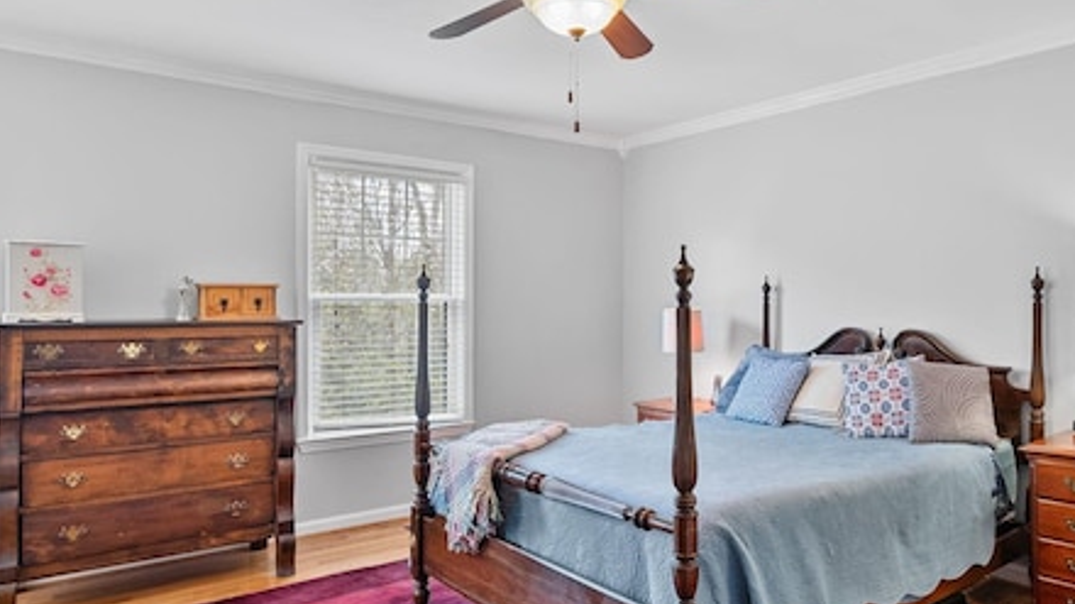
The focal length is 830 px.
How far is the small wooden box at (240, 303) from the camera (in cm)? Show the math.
Opposite edges: (195, 301), (277, 301)
Actual span ≈ 40.1 cm
Span in the image = 277 − 195 = 82 px
Distance = focal length × actual span ÷ span in the image = 830 × 40.1 ÷ 82 = 405.9 cm
